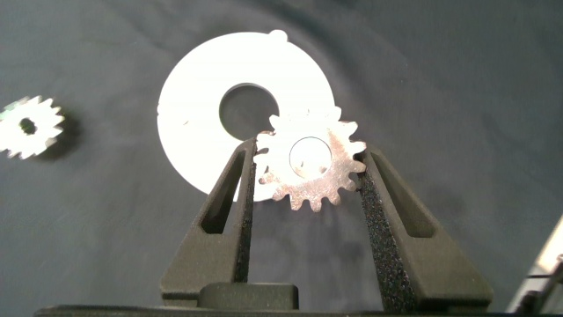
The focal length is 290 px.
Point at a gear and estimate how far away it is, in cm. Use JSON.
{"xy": [308, 158], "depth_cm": 10.9}
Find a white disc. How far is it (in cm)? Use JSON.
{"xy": [239, 60], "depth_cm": 23.3}
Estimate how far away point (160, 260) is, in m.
0.211
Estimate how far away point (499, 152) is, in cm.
24.5
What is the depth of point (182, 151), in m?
0.216
